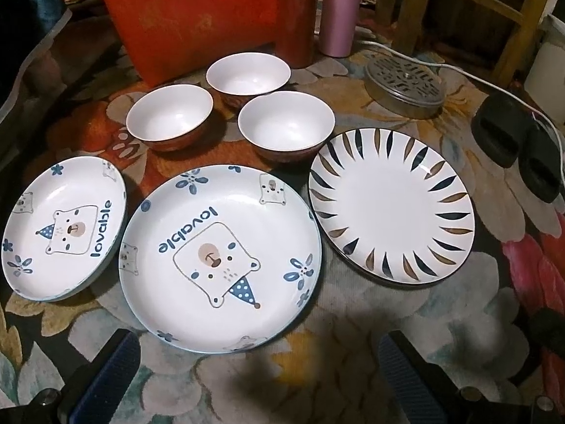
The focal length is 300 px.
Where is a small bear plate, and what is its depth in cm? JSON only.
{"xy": [221, 250], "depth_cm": 29.1}
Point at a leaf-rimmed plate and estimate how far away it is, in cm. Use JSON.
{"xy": [389, 202], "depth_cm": 31.9}
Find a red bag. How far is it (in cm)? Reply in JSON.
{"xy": [224, 10], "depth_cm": 33.7}
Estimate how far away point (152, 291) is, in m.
0.268
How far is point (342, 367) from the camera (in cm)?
25.0
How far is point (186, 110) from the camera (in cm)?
35.6
